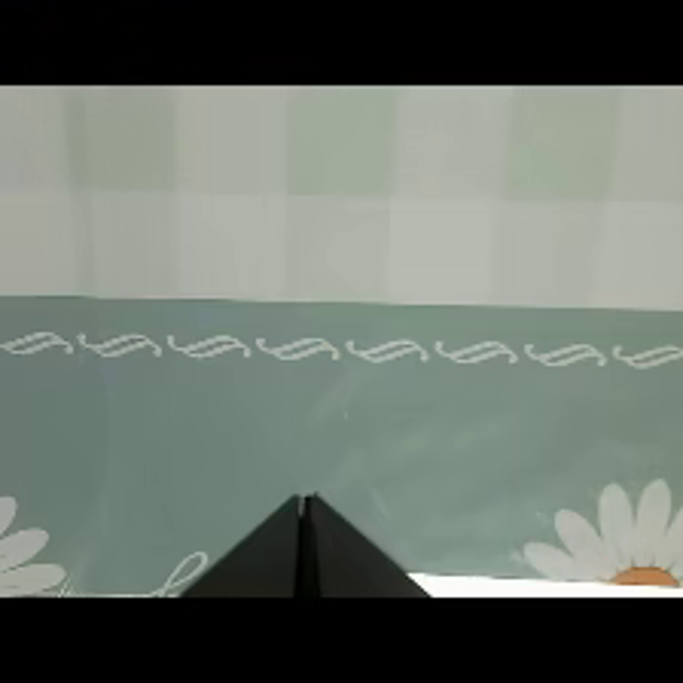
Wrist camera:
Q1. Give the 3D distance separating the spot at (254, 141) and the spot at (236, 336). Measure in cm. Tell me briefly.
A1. approx 7.8 centimetres

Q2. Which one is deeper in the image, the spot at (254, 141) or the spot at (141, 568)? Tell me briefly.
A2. Farther: the spot at (141, 568)

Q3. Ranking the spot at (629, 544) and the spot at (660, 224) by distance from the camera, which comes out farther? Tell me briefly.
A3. I'd go with the spot at (629, 544).

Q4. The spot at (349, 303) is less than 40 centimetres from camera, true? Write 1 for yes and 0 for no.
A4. 1

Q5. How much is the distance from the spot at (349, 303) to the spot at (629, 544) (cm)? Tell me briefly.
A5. The distance is about 17.4 centimetres.

